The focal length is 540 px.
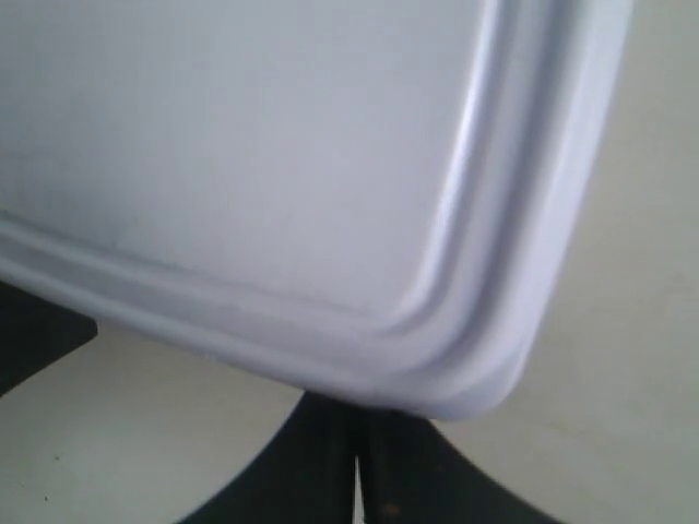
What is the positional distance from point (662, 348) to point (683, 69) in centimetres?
6.7

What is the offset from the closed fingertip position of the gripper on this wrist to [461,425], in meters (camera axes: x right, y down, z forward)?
(0.032, 0.021, 0.041)

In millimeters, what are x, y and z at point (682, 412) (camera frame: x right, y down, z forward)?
(82, 42, 134)

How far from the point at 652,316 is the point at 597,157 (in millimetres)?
41

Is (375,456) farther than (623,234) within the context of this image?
No

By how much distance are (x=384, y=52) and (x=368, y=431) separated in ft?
0.333

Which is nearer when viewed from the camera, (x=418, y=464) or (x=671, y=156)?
(x=418, y=464)

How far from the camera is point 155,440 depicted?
0.224 metres

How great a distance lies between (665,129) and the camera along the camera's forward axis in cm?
12.7

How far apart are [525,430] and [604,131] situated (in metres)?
0.083

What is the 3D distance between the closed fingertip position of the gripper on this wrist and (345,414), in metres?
0.030

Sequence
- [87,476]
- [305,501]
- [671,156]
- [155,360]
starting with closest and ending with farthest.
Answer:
1. [305,501]
2. [671,156]
3. [155,360]
4. [87,476]

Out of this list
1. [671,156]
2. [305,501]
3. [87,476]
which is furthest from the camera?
[87,476]

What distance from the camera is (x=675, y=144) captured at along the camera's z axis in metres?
0.127

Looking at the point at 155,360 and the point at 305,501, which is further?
the point at 155,360

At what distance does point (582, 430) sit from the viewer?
0.145 m

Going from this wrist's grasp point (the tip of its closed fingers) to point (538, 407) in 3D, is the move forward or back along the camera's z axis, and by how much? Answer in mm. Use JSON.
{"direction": "forward", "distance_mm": 29}

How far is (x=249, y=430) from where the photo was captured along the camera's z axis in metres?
0.200

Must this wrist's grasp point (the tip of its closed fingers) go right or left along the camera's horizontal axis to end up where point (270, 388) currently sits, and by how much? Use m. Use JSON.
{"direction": "left", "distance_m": 0.029}

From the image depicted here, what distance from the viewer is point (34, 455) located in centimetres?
26.8

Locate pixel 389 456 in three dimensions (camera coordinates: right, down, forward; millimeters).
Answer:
(6, 30, 76)

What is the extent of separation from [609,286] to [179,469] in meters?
0.177

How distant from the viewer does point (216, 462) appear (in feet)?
0.688

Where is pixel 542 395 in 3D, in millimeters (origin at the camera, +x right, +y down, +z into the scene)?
(53, 42, 149)

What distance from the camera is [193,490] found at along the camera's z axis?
0.715 ft

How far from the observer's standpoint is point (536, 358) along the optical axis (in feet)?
0.485

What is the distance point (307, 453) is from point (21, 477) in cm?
27.3
